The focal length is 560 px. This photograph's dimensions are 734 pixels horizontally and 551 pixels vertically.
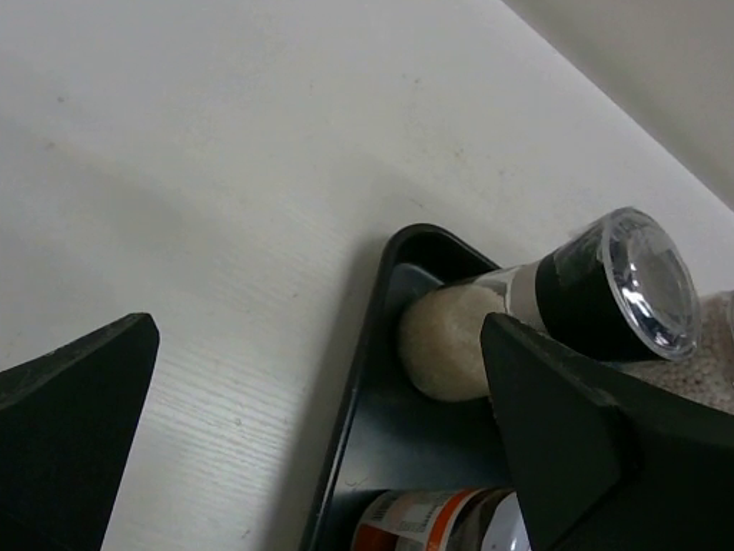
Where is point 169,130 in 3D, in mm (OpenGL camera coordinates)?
(-97, 71, -267)

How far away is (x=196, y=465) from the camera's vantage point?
22.7cm

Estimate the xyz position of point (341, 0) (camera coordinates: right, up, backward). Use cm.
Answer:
(-1.8, 18.8, -37.7)

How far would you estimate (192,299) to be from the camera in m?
0.248

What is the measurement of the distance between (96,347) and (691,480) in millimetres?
104

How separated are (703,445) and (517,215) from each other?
0.364 meters

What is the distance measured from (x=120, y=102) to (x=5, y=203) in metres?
0.075

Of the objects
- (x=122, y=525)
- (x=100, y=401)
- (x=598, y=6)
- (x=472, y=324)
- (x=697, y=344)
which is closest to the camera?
(x=100, y=401)

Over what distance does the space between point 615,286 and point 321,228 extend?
0.153 metres

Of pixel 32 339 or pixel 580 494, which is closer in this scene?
pixel 580 494

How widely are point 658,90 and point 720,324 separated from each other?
1.431 feet

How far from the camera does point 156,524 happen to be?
0.693 ft

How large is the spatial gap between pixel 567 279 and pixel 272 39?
222 mm

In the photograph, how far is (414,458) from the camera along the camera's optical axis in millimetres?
292

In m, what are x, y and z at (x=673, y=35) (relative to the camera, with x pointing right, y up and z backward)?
(0.289, 0.227, -0.535)

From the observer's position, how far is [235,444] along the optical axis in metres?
0.239

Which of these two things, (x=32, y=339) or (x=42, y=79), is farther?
(x=42, y=79)

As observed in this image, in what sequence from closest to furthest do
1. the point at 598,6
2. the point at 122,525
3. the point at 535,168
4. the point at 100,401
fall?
the point at 100,401 → the point at 122,525 → the point at 535,168 → the point at 598,6

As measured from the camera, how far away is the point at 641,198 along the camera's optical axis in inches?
21.48

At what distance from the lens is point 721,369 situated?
238 millimetres

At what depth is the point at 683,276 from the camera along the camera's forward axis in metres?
0.236

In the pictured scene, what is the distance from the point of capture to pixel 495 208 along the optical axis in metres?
0.402

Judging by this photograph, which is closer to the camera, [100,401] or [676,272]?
[100,401]
